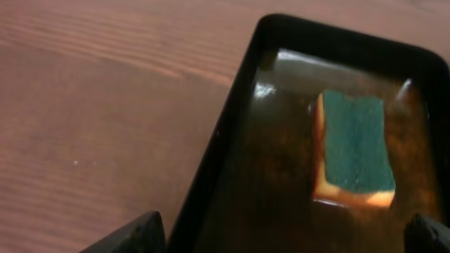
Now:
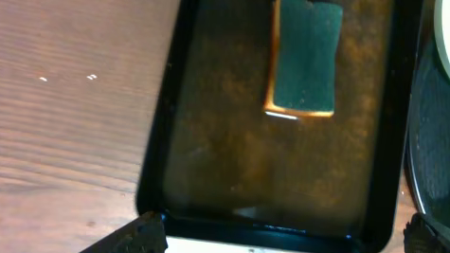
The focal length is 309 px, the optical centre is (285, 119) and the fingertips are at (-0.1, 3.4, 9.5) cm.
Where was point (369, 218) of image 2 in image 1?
out of view
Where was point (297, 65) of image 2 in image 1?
[346, 147]
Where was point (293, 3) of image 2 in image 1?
[335, 95]
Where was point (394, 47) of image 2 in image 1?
[437, 142]
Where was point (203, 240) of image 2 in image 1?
out of view
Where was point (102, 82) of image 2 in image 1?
[137, 167]
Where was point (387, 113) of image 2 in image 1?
out of view
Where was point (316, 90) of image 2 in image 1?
[371, 169]
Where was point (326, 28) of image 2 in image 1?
[370, 115]
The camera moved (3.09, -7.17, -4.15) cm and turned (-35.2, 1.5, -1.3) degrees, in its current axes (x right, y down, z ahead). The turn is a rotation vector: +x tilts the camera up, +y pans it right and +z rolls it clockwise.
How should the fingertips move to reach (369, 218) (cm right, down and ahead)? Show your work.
In image 1: out of view, so can't triangulate
Depth: about 26.0 cm
Right of the camera = (x - centre x) * depth / focal length = (369 - 285) * 26.0 / 309 = 7.1 cm
Down from the camera = (y - centre y) * depth / focal length = (218 - 119) * 26.0 / 309 = 8.3 cm
From the fingertips = (right, down, depth) - fingertips = (7.1, 8.3, 26.0) - (-0.1, 3.4, 9.5) = (7.2, 4.9, 16.5) cm
Is that point where the fingertips would close? no
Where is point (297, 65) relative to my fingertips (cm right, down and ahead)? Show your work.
In image 1: (346, 147)
Lens distortion: small
Corrected for the turn = (346, 147) rotated by (35.2, -1.5, 1.3) degrees = (347, -57)
Shift in y = -57 - 65 = -122 px
Pixels from centre = -57 - 119 = -176 px
Depth = (focal length * move down - pixels from centre * move ahead) / shift = (309 * (-7.17) - (-176) * (-4.15)) / (-122) = (-2215.53 - 730.4) / (-122) = -2945.93 / (-122) = 24.1 cm
Right of the camera = (x - centre x) * depth / focal length = (297 - 285) * 24.1 / 309 = 0.9 cm
Down from the camera = (y - centre y) * depth / focal length = (65 - 119) * 24.1 / 309 = -4.2 cm
From the fingertips = (right, down, depth) - fingertips = (0.9, -4.2, 24.1) - (-0.1, 3.4, 9.5) = (1.0, -7.6, 14.6) cm
Is that point where the fingertips would close? no
